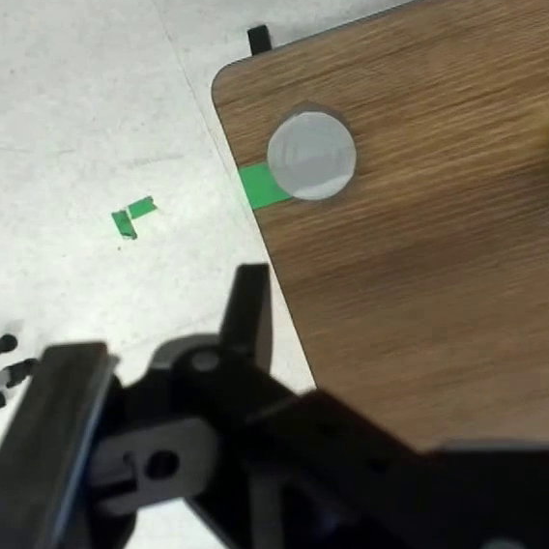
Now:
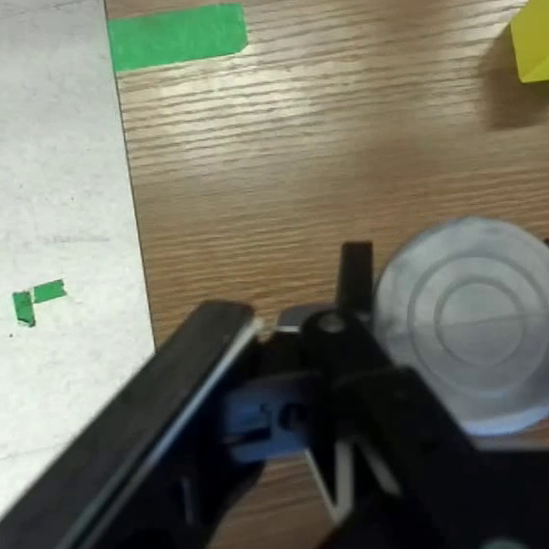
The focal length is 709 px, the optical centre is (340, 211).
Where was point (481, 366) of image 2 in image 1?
out of view
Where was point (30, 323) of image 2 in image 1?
[132, 236]
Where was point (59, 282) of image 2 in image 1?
[149, 199]
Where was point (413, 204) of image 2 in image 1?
[488, 270]
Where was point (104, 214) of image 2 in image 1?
[174, 134]
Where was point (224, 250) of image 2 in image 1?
[354, 322]
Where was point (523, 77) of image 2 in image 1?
out of view
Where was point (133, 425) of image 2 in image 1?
on the gripper
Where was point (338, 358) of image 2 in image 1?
on the gripper
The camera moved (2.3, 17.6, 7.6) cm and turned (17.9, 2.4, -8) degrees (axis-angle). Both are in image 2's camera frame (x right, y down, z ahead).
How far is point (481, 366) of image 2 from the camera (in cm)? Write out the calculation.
Same point in image 1: out of view, so can't triangulate
Depth ≈ 14.4 cm
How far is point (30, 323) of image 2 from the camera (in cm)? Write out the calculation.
Same point in image 1: (132, 236)
Lens distortion: small
With the camera's turn undone = (132, 236) rotated by (-17.9, -2.4, 8) degrees = (69, 435)
Disparity in y = 435 − 323 = 112 px
Pixels from centre = 435 − 211 = 224 px
Depth = (focal length × move down − pixels from centre × move ahead) ÷ disparity = (709 × 17.6 − 224 × 7.6) ÷ 112 = (12478.4 − 1702.4) ÷ 112 = 10776 ÷ 112 = 96.2 cm
